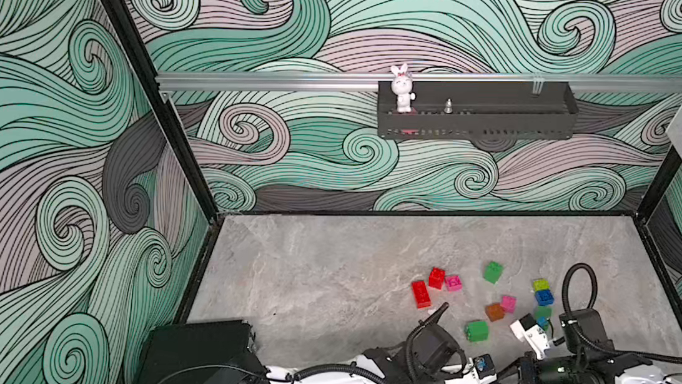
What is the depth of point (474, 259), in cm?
114.0
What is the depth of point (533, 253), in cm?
114.9
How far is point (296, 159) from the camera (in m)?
1.160
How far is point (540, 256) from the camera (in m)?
1.147
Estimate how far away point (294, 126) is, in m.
1.074
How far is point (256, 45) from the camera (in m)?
0.937
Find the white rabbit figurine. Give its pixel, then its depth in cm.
(401, 82), 90.6 cm
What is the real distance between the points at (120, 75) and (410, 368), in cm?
80.0
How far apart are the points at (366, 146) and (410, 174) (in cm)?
13.6
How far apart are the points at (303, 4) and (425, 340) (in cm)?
67.0
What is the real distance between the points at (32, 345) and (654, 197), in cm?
136.4
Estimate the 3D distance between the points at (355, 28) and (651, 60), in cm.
62.0
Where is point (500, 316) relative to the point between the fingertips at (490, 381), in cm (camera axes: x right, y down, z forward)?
5.7, -9.1, 18.9
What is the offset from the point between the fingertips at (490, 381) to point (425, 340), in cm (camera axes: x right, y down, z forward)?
-12.6, -10.4, -14.7
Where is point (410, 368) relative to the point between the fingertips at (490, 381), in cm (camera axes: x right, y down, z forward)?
-14.9, -6.3, -15.2
